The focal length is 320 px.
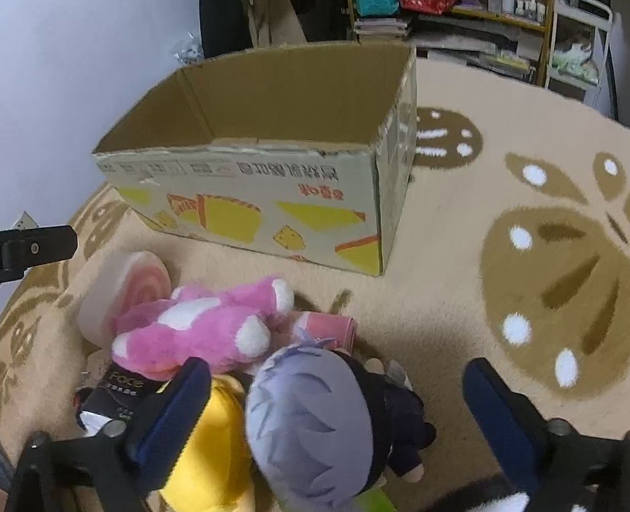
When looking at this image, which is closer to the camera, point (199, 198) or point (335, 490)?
point (335, 490)

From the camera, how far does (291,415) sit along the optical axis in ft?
0.318

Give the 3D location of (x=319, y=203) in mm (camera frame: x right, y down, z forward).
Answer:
(2, -29, 176)

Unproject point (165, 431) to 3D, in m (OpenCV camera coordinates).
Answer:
(-0.040, 0.045, 0.067)

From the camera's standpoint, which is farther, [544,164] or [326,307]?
[544,164]

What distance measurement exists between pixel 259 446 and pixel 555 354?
0.614 feet

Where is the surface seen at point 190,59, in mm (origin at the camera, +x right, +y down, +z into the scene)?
(-480, -742, 979)

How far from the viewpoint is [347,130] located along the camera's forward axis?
0.291 m

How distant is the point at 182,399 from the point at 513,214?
258 mm

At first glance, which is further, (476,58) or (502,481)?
(476,58)

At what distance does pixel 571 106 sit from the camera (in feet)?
1.034

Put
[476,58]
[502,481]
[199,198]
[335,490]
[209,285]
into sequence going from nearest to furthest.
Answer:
[335,490]
[502,481]
[199,198]
[209,285]
[476,58]

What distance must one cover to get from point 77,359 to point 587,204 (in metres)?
0.492

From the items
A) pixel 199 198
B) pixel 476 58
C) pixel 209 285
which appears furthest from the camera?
pixel 476 58

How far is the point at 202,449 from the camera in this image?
0.131m

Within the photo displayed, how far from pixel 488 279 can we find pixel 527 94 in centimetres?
34.3

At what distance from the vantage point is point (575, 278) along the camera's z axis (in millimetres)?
181

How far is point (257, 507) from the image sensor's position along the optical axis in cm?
14.6

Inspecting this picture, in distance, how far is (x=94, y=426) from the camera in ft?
0.479

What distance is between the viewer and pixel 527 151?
0.264 metres

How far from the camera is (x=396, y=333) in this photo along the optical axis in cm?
19.5

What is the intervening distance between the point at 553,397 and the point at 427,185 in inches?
7.72

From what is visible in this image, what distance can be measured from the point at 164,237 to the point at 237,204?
5.25 inches
